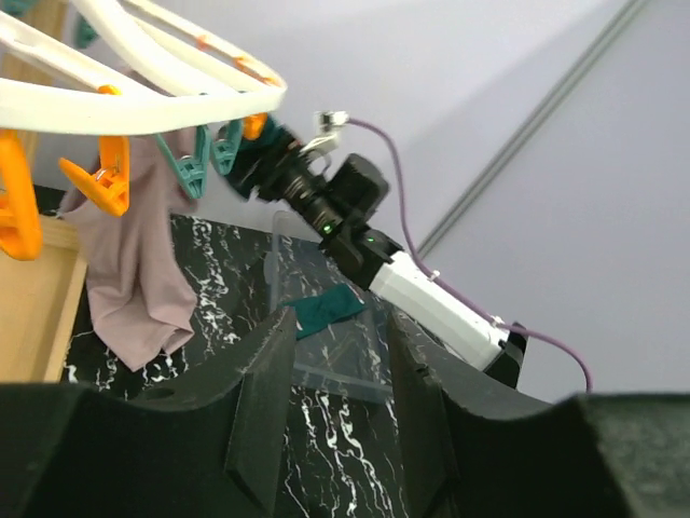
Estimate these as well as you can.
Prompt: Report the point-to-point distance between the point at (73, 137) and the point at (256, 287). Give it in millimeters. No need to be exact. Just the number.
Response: 414

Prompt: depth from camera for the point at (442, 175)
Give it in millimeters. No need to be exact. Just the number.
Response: 1087

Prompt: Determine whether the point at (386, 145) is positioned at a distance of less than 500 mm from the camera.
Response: no

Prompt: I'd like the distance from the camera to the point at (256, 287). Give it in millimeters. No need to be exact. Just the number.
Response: 860

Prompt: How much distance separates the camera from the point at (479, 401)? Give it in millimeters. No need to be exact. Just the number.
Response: 69

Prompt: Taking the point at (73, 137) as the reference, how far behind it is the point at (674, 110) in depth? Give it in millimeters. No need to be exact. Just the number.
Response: 107

